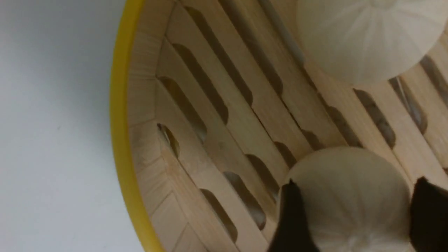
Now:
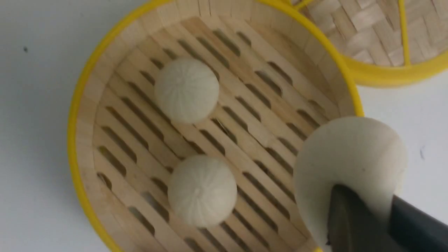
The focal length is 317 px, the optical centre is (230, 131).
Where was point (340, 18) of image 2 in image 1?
out of view
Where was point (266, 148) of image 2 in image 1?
out of view
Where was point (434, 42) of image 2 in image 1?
out of view
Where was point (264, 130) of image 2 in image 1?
out of view
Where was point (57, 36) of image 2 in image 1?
out of view
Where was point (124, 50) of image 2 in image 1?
out of view
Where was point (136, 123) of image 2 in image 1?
[238, 51]
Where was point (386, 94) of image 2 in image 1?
out of view
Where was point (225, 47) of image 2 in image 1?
out of view
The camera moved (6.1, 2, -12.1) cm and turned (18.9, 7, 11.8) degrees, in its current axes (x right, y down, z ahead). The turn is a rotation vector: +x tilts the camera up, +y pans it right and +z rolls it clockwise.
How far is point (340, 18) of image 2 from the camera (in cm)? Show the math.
Match in image 1: out of view, so can't triangulate
Depth ≈ 28.2 cm
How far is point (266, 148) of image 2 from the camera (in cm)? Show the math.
Match in image 1: out of view, so can't triangulate
Depth ≈ 26.2 cm
